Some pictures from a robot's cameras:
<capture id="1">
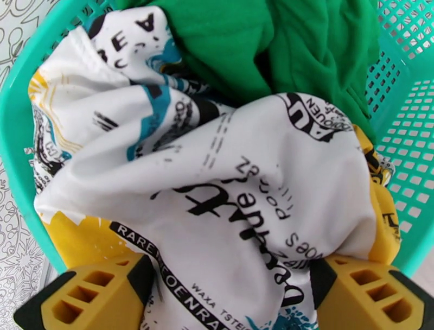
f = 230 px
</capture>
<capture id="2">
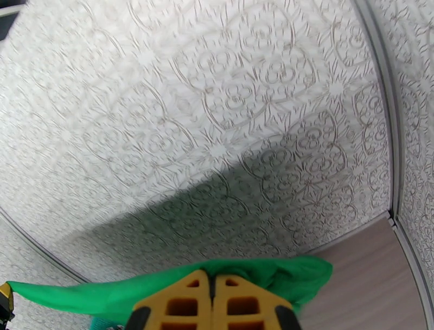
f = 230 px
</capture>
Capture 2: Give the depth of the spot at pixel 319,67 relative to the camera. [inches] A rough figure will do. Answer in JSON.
{"estimate_in": 12}
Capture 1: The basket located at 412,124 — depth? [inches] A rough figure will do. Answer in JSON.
{"estimate_in": 5}
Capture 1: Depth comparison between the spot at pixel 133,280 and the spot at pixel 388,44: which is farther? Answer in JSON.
{"estimate": "spot at pixel 388,44"}
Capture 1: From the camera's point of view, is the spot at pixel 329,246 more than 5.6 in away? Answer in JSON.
{"estimate": false}
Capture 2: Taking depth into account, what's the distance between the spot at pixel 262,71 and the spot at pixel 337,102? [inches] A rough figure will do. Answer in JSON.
{"estimate_in": 6}
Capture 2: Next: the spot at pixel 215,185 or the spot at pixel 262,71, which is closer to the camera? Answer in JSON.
{"estimate": "spot at pixel 262,71"}
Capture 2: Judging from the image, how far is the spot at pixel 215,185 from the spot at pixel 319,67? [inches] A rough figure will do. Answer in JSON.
{"estimate_in": 12}
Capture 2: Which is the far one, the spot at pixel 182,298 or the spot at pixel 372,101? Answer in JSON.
{"estimate": "spot at pixel 372,101"}
